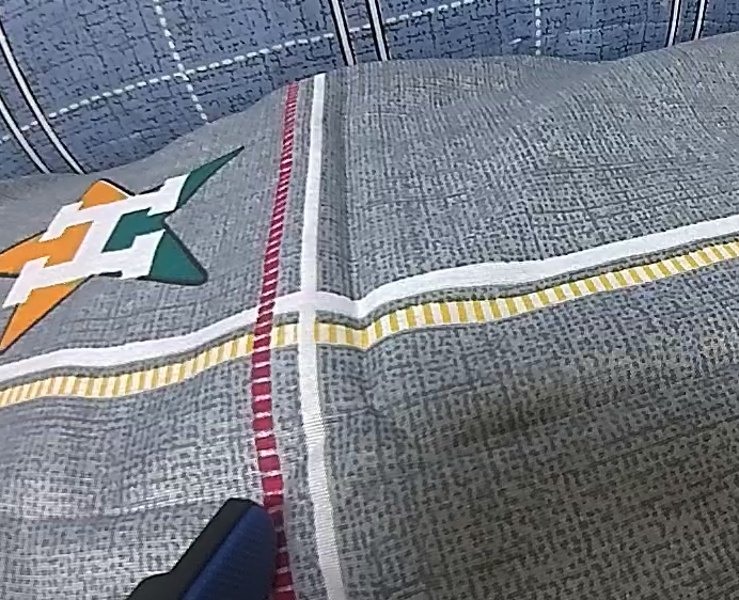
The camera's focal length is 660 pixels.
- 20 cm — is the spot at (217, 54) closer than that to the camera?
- Nope.
